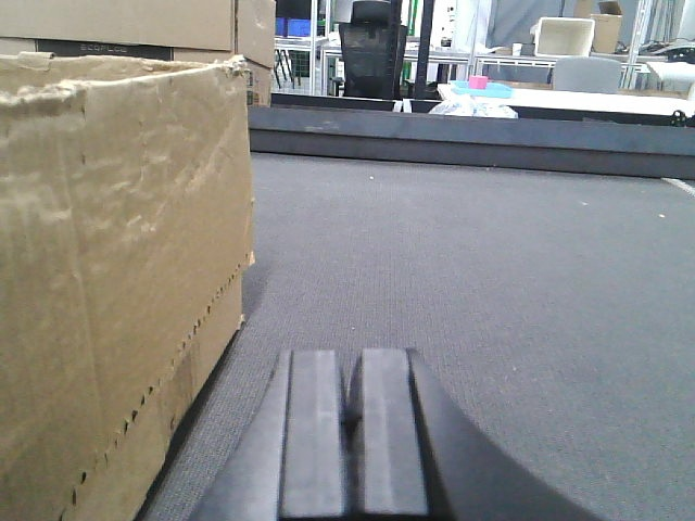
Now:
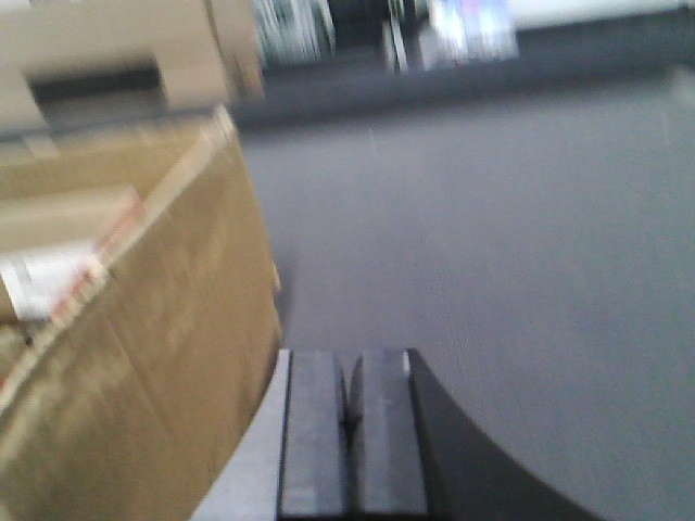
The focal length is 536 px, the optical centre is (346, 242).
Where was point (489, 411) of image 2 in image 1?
[467, 367]
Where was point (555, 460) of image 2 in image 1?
[522, 407]
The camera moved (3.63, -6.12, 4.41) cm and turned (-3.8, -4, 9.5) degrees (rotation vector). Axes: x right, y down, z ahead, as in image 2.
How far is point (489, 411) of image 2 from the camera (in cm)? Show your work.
Same point in image 1: (467, 367)
Lens distortion: small
Corrected for the turn = (467, 367) rotated by (3.8, 4, -9.5) degrees = (522, 307)
Disparity in y = 307 - 411 = -104 px
Pixels from centre = 307 - 242 = 65 px
Depth = (focal length · move down - pixels from centre · move ahead) / disparity = (536 · (-6.12) - 65 · 4.41) / (-104) = (-3280.32 - 286.65) / (-104) = -3566.97 / (-104) = 34.3 cm
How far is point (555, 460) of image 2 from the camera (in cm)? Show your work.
Same point in image 1: (522, 407)
Lens distortion: small
Corrected for the turn = (522, 407) rotated by (3.8, 4, -9.5) degrees = (584, 338)
Disparity in y = 338 - 460 = -122 px
Pixels from centre = 338 - 242 = 96 px
Depth = (focal length · move down - pixels from centre · move ahead) / disparity = (536 · (-6.12) - 96 · 4.41) / (-122) = (-3280.32 - 423.36) / (-122) = -3703.68 / (-122) = 30.4 cm
